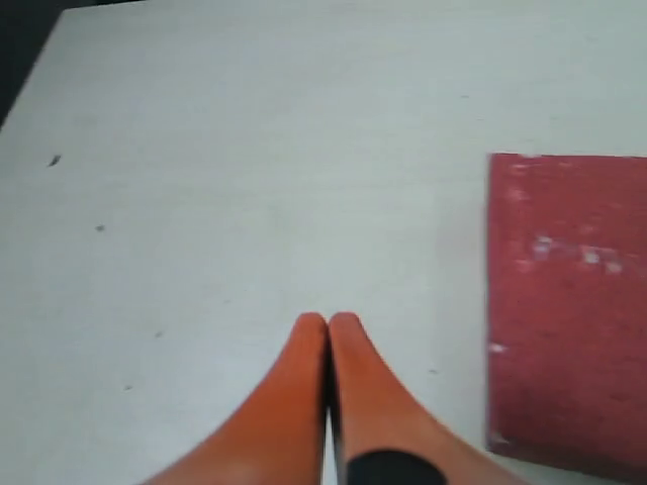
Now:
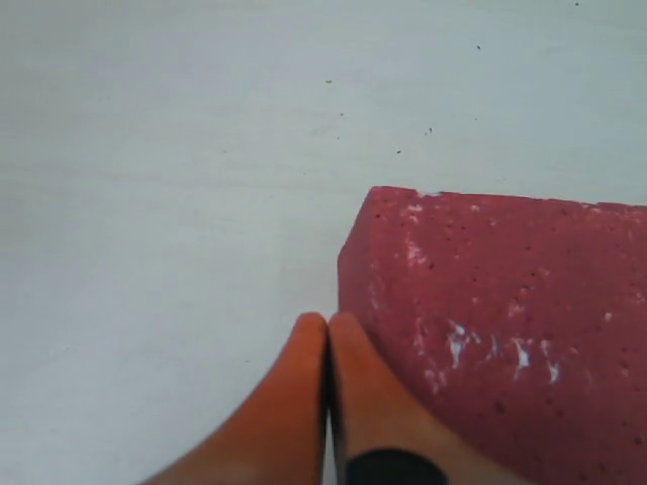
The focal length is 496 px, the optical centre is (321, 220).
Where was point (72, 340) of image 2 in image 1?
[326, 289]
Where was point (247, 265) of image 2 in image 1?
[424, 237]
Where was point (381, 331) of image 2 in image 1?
[503, 259]
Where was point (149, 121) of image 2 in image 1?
[350, 153]
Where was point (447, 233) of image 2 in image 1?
[547, 197]
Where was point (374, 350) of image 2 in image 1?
on the gripper
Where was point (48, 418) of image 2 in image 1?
hidden
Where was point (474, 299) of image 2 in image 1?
[565, 235]
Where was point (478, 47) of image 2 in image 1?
[605, 41]
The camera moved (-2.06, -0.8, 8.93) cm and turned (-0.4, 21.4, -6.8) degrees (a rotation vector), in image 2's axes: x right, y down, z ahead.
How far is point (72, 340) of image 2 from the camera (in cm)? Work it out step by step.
Same point in image 1: (326, 289)
Lens distortion: small
Without the rotation = (326, 289) rotated by (0.4, -21.4, 6.8) degrees = (124, 279)
Disparity in y = 279 - 340 = -61 px
Pixels from centre = 279 - 220 = 59 px
Depth = (focal length × move down - pixels from centre × move ahead) / disparity = (496 × (-0.8) - 59 × 8.93) / (-61) = (-396.8 - 526.87) / (-61) = -923.67 / (-61) = 15.1 cm
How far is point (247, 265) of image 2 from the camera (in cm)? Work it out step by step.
Same point in image 1: (424, 237)
Lens distortion: small
Without the rotation = (424, 237) rotated by (0.4, -21.4, 6.8) degrees = (234, 234)
Disparity in y = 234 - 265 = -31 px
Pixels from centre = 234 - 220 = 14 px
Depth = (focal length × move down - pixels from centre × move ahead) / disparity = (496 × (-0.8) - 14 × 8.93) / (-31) = (-396.8 - 125.02) / (-31) = -521.82 / (-31) = 16.8 cm
